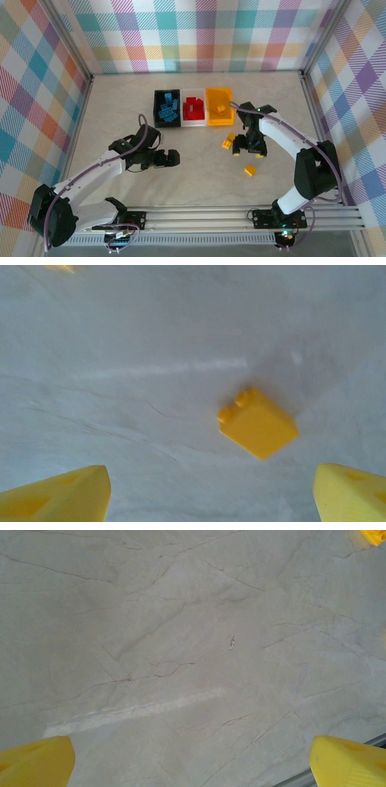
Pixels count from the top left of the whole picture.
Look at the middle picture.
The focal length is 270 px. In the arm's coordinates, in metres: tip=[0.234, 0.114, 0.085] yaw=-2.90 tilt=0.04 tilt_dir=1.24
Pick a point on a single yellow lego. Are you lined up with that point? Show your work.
Single yellow lego: at (258, 421)
Where the gripper would land: (212, 377)
Error right in the picture ~ 0.027 m
Error up in the picture ~ -0.022 m
Picture right, in the arm's axes = (cos(yaw), sin(yaw)) = (cos(-2.90), sin(-2.90)) = (-0.971, -0.239)
Picture up, in the arm's axes = (-sin(yaw), cos(yaw)) = (0.239, -0.971)
Move = error right * picture right + error up * picture up = 0.027 * (-0.971, -0.239) + (-0.022) * (0.239, -0.971) = (-0.031, 0.015) m
Target = tip + move = (0.234, 0.114) + (-0.031, 0.015) = (0.203, 0.129) m
Length of the move = sqrt((-0.031)**2 + 0.015**2) = 0.034 m
Lined up (within 0.02 m)? 0.034 >= 0.02, so no
